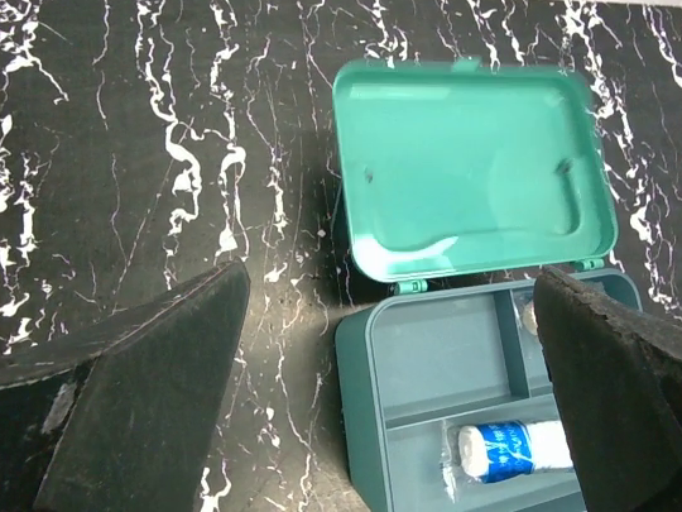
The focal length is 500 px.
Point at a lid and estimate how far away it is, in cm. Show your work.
Location: (471, 163)
Endpoints: (463, 61), (486, 269)
Span in the image = sqrt((486 - 463)**2 + (269 - 61)**2) = 209 px
Real span ~ 16.0 cm
Depth = focal length * real span / span in the image = 500 * 16.0 / 209 = 38.3 cm
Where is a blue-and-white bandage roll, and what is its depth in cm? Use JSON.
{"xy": [496, 451], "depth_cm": 30.7}
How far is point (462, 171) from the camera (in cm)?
38.2
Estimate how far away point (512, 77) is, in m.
0.403
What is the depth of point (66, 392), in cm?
6.8
